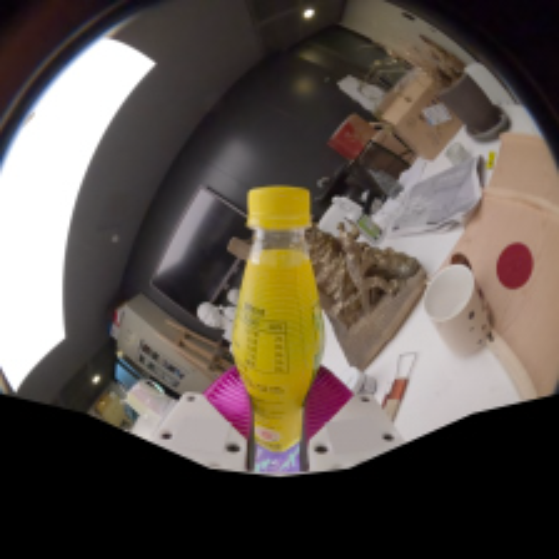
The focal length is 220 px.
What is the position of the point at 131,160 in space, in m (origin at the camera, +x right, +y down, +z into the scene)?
(-1.517, -1.201, 1.566)

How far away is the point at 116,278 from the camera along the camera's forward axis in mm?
2586

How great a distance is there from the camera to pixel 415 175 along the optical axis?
716 mm

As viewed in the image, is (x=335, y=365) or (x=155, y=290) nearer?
(x=335, y=365)

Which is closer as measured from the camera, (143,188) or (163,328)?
(143,188)

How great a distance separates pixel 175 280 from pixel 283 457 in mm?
2667

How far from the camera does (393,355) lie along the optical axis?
1.217ft

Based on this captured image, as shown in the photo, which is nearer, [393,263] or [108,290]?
[393,263]

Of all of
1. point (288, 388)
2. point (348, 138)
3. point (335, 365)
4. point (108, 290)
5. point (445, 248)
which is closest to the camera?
point (288, 388)

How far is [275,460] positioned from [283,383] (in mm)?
463

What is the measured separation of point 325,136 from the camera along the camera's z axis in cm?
202.9

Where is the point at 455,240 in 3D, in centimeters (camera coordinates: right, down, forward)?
(39.1, -8.5, 36.0)

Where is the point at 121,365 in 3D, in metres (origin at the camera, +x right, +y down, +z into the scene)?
(-3.846, 2.101, 3.879)

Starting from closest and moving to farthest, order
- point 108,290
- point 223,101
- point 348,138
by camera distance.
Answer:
point 348,138 → point 223,101 → point 108,290

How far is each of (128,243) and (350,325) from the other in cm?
305.7

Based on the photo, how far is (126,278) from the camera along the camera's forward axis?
2764 mm

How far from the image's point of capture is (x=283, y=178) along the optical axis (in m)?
2.23

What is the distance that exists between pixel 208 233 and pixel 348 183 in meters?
1.65

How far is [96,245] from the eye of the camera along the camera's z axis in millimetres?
1793

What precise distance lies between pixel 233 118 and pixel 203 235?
59.16 inches

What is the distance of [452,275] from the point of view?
229 millimetres

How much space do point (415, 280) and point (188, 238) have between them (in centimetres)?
253.2

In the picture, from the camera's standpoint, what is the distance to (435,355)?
27.4 centimetres
